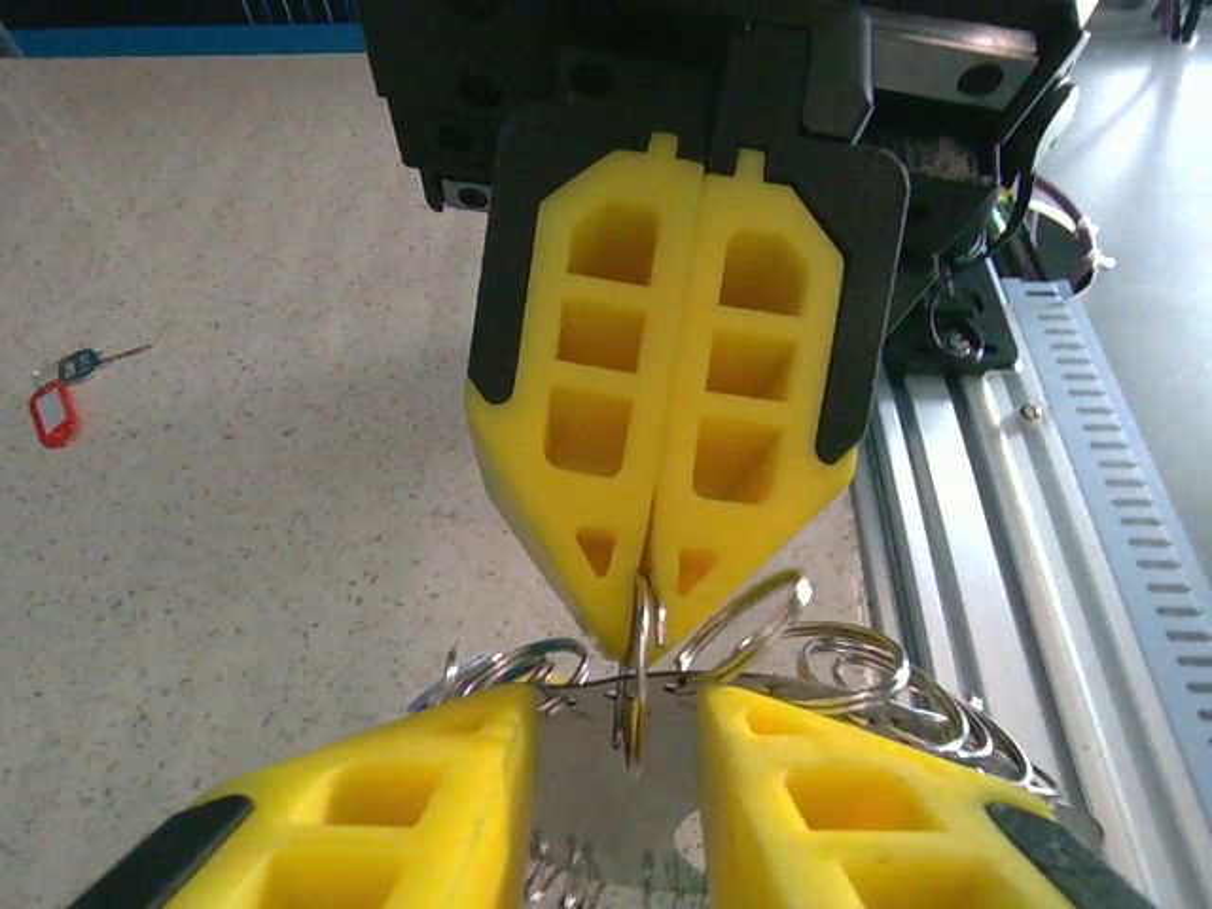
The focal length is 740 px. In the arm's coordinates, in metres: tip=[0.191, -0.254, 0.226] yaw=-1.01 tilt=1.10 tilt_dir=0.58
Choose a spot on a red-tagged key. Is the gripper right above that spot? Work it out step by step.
Red-tagged key: at (52, 408)
Where the gripper would land: (641, 891)
Offset right in the image ≈ -0.321 m
Offset up in the image ≈ 0.225 m
Image right, in the arm's axes = (cos(yaw), sin(yaw)) = (cos(-1.01), sin(-1.01)) = (0.532, -0.847)
Image up, in the arm's axes = (-sin(yaw), cos(yaw)) = (0.847, 0.532)
Move = offset right × image right + offset up × image up = -0.321 × (0.532, -0.847) + 0.225 × (0.847, 0.532) = (0.020, 0.392) m
Target = tip + move = (0.191, -0.254) + (0.020, 0.392) = (0.211, 0.138) m
Length of the move = √(0.020² + 0.392²) = 0.393 m
Lined up (within 0.02 m)? 0.393 ≥ 0.02, so no
